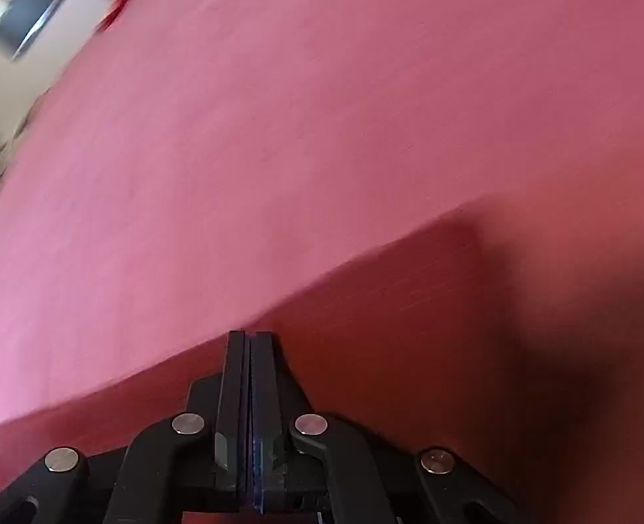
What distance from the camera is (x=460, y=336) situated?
0.109 m

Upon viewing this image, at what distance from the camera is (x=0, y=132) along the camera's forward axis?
4.979 ft

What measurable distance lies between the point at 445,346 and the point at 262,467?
6.0cm

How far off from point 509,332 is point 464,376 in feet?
0.056

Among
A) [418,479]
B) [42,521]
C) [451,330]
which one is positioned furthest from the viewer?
[451,330]

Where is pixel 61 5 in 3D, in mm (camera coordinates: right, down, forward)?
(-975, -1009, 1122)

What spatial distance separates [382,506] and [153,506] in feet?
0.129

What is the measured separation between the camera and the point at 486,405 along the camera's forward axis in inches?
3.86

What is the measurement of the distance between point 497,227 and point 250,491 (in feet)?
0.317

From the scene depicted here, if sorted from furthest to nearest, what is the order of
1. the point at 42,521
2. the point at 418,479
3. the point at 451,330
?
the point at 451,330, the point at 418,479, the point at 42,521

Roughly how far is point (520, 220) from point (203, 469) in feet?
0.349

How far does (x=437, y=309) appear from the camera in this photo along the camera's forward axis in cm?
11.6

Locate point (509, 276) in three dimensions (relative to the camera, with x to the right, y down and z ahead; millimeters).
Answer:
(54, 5, 108)

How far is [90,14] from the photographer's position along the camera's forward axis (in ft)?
3.859

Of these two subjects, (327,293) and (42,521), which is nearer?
(42,521)

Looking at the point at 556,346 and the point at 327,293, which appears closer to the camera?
the point at 556,346

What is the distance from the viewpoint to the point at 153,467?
0.223 ft

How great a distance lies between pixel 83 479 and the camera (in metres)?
0.063

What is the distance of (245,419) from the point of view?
9.3 centimetres

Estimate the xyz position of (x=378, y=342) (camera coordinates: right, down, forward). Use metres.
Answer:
(0.018, 0.024, 0.122)

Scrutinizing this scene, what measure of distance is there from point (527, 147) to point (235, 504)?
0.128 meters

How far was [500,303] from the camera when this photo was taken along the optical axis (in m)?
0.106
